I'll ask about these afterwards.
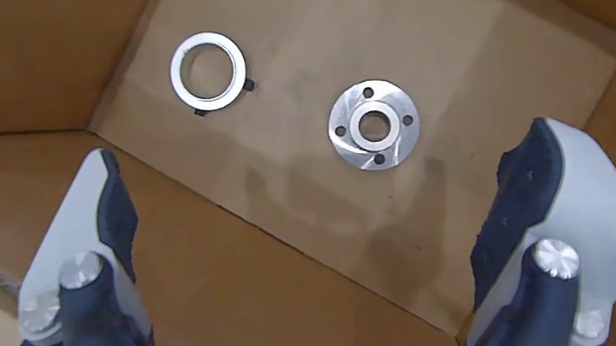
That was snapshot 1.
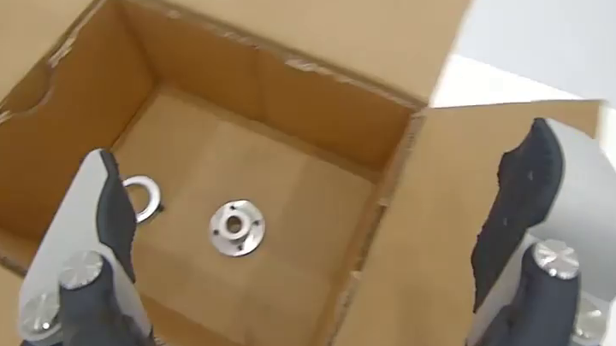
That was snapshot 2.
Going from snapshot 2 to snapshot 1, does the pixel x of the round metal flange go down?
no
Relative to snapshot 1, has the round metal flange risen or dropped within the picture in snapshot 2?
dropped
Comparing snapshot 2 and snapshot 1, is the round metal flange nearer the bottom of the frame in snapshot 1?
no
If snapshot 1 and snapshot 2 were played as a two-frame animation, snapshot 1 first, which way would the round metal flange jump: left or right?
left
